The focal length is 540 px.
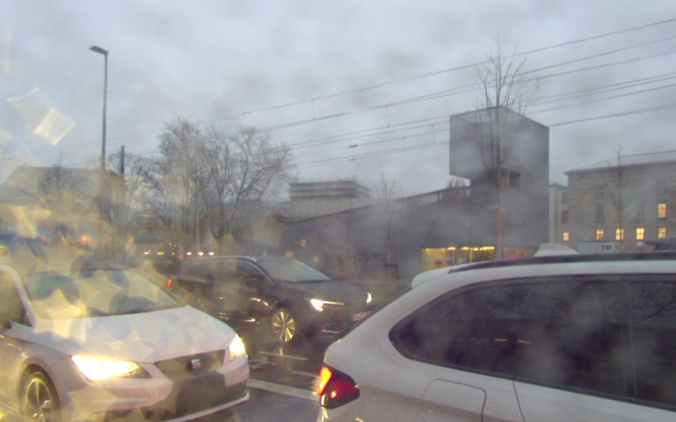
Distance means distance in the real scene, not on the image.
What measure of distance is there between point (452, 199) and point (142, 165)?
155 ft

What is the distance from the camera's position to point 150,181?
237 ft

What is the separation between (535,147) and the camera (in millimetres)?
47488

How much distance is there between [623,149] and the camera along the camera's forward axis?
65.4ft

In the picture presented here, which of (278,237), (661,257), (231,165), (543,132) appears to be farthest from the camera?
(231,165)

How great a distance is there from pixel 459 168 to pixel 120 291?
4095cm

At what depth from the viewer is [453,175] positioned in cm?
4538

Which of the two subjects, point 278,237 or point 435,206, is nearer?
point 435,206

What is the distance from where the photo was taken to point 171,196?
66.3m

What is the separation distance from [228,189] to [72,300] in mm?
66019

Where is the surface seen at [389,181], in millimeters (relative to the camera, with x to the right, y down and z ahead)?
(2470, -1372, 26108)

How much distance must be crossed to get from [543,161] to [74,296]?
4733 centimetres

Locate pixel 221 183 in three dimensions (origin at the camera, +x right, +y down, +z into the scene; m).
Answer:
(-15.27, -3.41, 71.61)

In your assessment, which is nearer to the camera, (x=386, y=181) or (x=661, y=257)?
(x=661, y=257)

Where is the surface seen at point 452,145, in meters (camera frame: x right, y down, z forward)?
(9.62, -5.25, 45.60)

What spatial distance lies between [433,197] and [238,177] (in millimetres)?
33888

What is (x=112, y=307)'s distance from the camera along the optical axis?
608 cm

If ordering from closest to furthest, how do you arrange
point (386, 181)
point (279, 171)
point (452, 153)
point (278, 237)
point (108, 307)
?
1. point (108, 307)
2. point (386, 181)
3. point (452, 153)
4. point (278, 237)
5. point (279, 171)

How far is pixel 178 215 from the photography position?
60.7 m

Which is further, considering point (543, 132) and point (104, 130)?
point (543, 132)

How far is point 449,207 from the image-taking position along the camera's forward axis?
149 ft

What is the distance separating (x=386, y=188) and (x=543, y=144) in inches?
1111

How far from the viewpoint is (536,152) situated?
4747 centimetres
